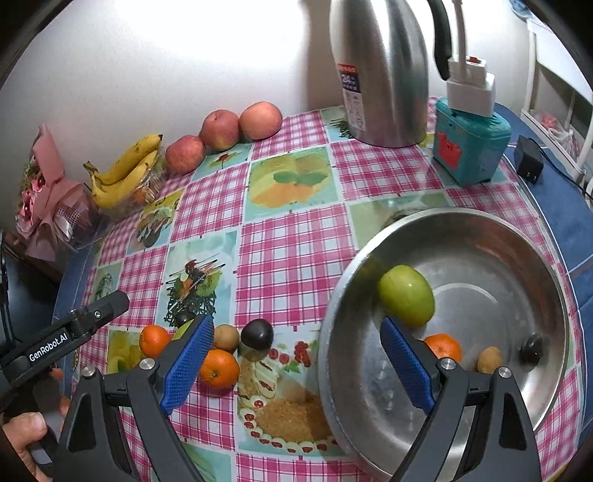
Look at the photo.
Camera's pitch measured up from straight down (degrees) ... 35 deg
